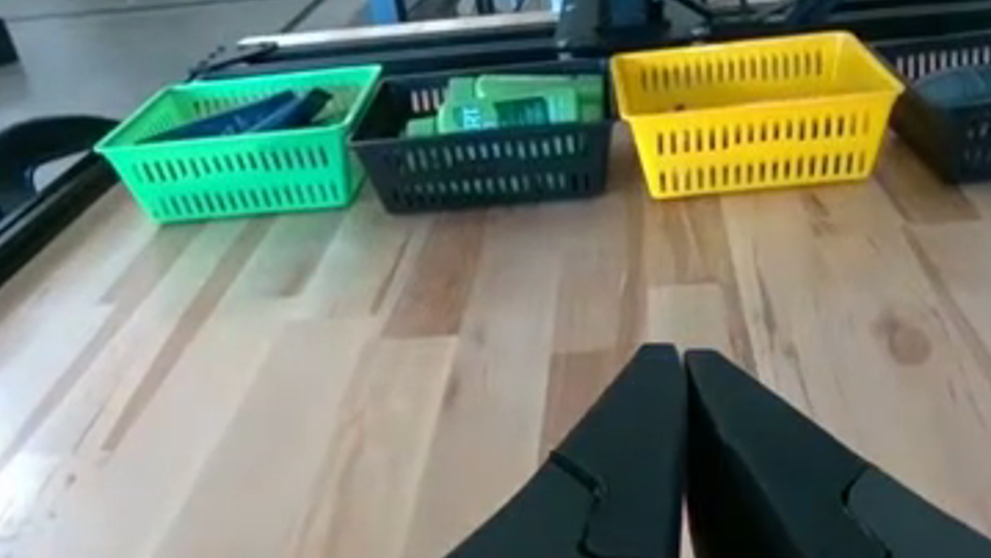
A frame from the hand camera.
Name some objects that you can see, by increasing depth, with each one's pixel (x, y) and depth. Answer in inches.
1. yellow plastic basket: [804, 109], 19.0 in
2. black plastic basket: [553, 161], 20.0 in
3. green plastic basket: [313, 169], 20.8 in
4. dark blue object: [285, 109], 21.9 in

